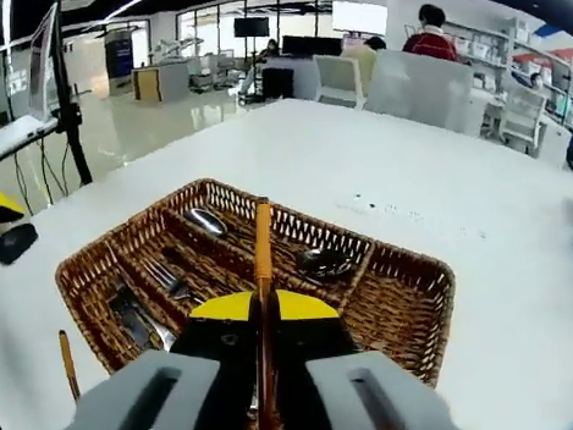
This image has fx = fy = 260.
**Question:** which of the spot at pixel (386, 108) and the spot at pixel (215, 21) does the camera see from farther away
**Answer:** The spot at pixel (215, 21).

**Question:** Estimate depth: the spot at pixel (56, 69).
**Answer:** About 13.8 inches.

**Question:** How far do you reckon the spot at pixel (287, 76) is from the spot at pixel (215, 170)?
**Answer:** About 136.8 inches.

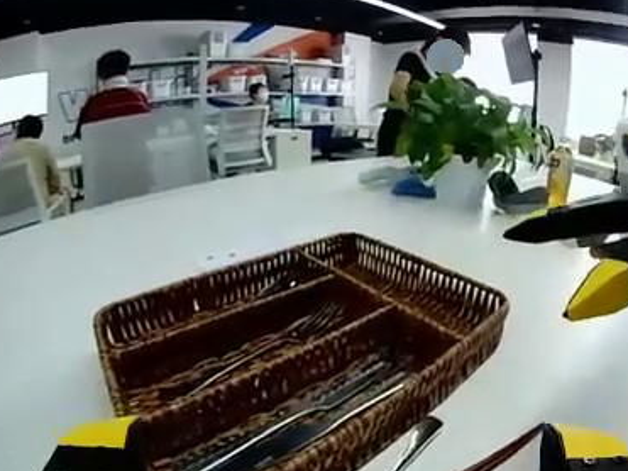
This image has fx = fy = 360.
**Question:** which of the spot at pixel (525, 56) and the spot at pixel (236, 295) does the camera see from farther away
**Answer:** The spot at pixel (525, 56).

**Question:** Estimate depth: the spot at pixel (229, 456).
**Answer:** About 8.8 inches.

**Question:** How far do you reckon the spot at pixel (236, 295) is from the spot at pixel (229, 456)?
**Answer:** About 8.1 inches.

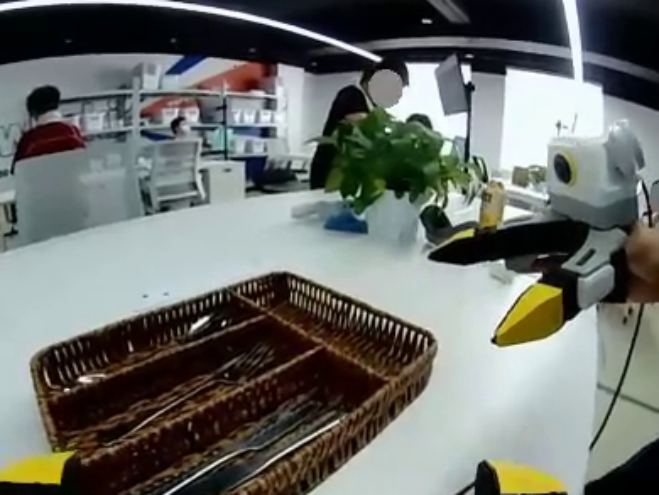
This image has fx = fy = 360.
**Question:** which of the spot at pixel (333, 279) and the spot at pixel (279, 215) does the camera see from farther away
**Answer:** The spot at pixel (279, 215).

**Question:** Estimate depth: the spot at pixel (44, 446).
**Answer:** About 7.9 inches.

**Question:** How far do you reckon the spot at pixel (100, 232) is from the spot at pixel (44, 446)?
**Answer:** About 29.6 inches.

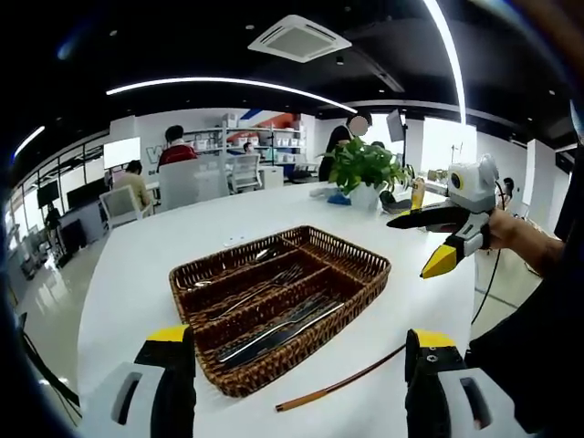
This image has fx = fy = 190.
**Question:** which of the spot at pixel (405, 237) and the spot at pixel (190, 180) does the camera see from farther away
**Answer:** The spot at pixel (190, 180).

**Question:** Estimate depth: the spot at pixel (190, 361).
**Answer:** About 2.6 inches.

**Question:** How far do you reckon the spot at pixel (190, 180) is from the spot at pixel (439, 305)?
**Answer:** About 50.1 inches.

